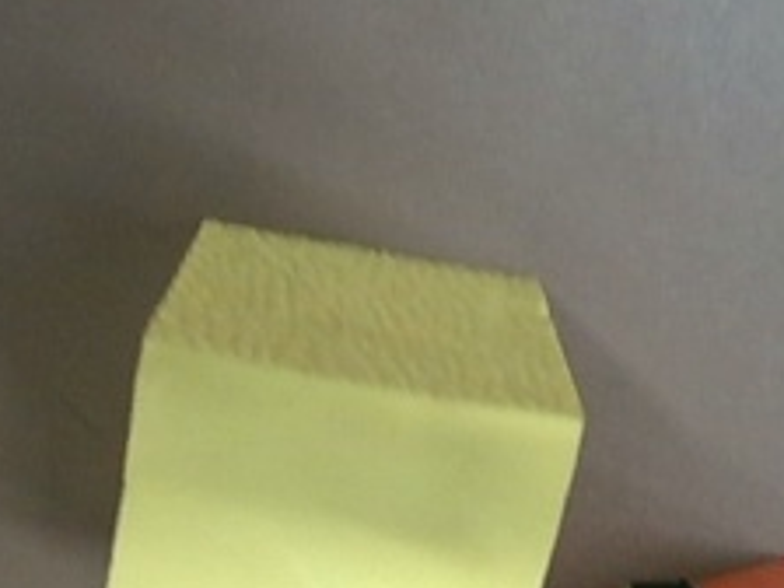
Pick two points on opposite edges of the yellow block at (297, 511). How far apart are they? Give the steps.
Actual size: about 5.7 cm
Endpoints: (128, 478), (548, 560)
Apparent size = sqrt((548 - 128)^2 + (560 - 478)^2) = 428 px
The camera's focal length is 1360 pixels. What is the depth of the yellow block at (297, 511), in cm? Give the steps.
Depth = focal length * actual size / apparent size = 1360 * 5.7 / 428 = 18.1 cm
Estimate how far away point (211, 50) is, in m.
0.233
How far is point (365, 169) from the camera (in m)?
0.235
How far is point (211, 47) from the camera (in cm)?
23.3
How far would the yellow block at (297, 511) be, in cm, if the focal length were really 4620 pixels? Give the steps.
Depth = focal length * actual size / apparent size = 4620 * 5.7 / 428 = 61.5 cm
